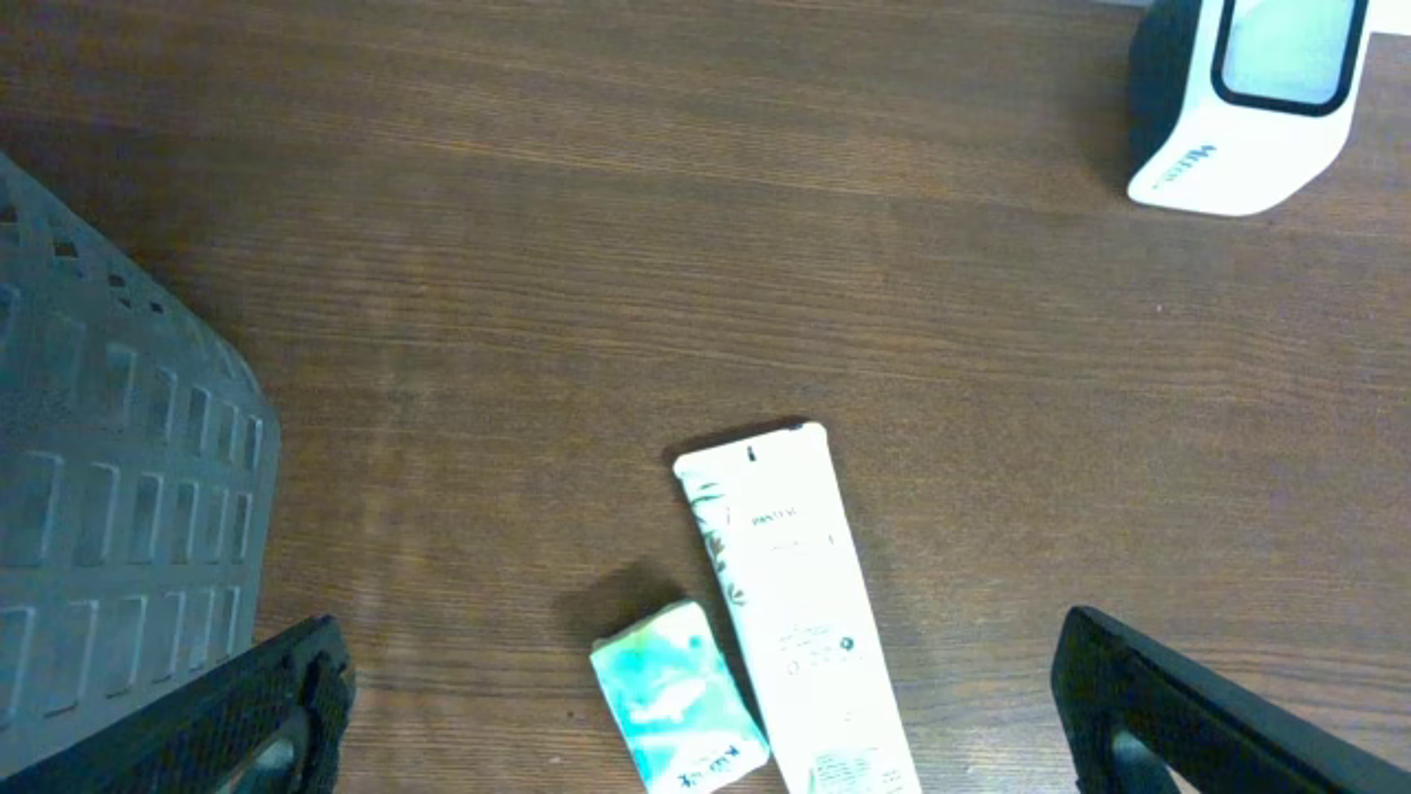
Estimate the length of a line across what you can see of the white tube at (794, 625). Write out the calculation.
Real span: about 6.0 cm
Endpoints: (741, 640), (868, 606)
Span in pixels = sqrt((868 - 741)^2 + (640 - 606)^2) = 131 px
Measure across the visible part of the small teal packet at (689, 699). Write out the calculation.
Real span: about 5.1 cm
Endpoints: (622, 732), (731, 680)
Span in pixels = sqrt((731 - 622)^2 + (732 - 680)^2) = 121 px
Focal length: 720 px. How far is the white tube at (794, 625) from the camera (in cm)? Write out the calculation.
Distance = focal length * real span / span in pixels = 720 * 6.0 / 131 = 33.0 cm
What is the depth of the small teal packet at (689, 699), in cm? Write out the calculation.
Distance = focal length * real span / span in pixels = 720 * 5.1 / 121 = 30.3 cm
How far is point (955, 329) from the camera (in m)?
0.39
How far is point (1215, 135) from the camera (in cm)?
36.2
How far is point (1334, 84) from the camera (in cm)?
36.0
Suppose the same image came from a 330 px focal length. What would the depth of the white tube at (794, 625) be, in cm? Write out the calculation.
Distance = focal length * real span / span in pixels = 330 * 6.0 / 131 = 15.1 cm
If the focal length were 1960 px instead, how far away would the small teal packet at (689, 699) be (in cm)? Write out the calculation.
Distance = focal length * real span / span in pixels = 1960 * 5.1 / 121 = 82.6 cm
